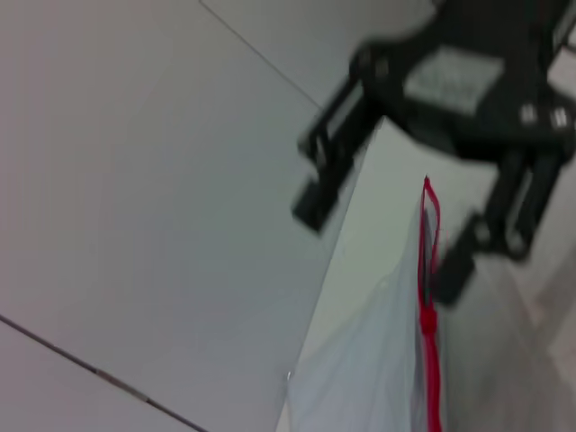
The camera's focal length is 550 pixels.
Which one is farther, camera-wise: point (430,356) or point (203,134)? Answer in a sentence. Point (203,134) sits farther back.
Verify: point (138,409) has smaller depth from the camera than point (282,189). yep
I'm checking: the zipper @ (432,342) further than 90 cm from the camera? nope
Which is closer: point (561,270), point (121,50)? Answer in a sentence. Point (561,270) is closest.
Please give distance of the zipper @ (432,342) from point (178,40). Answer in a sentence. The distance is about 40.2 cm.
